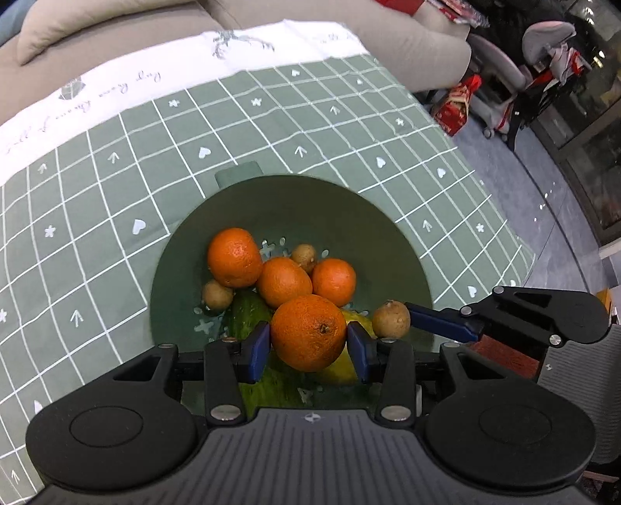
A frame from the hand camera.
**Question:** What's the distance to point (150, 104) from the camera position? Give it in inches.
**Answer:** 11.2

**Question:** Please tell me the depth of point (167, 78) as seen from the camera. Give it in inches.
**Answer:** 12.1

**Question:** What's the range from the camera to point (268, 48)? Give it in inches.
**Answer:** 15.0

